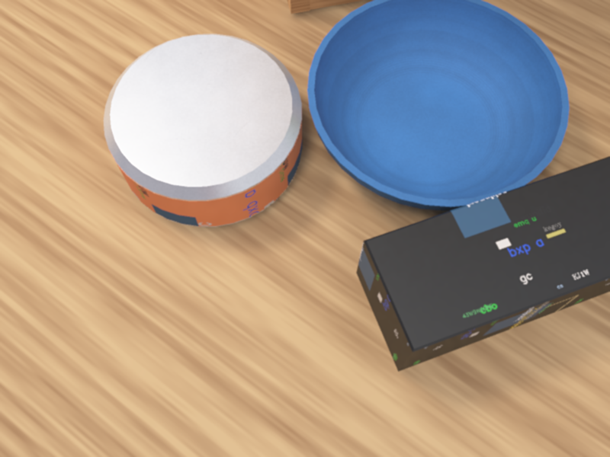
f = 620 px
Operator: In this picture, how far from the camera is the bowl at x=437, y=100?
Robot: approximately 11.8in
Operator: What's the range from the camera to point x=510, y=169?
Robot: approximately 10.8in
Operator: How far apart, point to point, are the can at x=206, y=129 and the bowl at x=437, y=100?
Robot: approximately 4.6in
